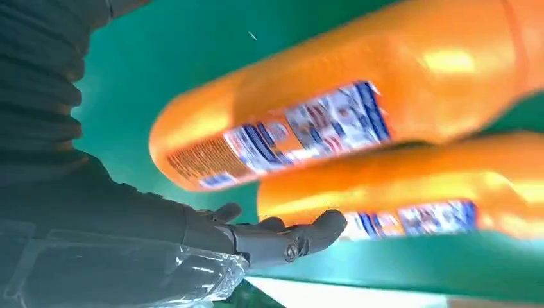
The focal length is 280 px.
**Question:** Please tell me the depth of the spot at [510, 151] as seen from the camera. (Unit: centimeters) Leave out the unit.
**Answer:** 18.2

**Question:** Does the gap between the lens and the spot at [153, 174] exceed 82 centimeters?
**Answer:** No.

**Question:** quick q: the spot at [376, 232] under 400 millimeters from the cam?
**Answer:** Yes.

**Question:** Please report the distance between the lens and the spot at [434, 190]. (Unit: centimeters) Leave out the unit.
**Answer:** 20.0

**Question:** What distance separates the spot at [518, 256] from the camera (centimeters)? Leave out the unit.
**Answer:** 34.6

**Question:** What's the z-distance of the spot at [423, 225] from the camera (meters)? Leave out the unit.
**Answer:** 0.222

